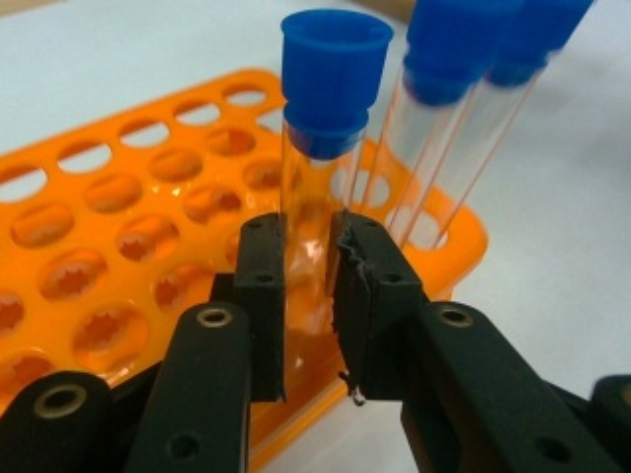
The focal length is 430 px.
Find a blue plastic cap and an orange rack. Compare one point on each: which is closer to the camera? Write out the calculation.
Blue plastic cap: pixel (336, 40), depth ≈ 5.3 cm
Orange rack: pixel (34, 263), depth ≈ 11.6 cm
Compare the depths: 5.3 < 11.6
Answer: blue plastic cap
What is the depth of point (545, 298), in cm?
17.4
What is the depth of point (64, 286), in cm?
11.5
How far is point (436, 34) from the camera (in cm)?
6.9
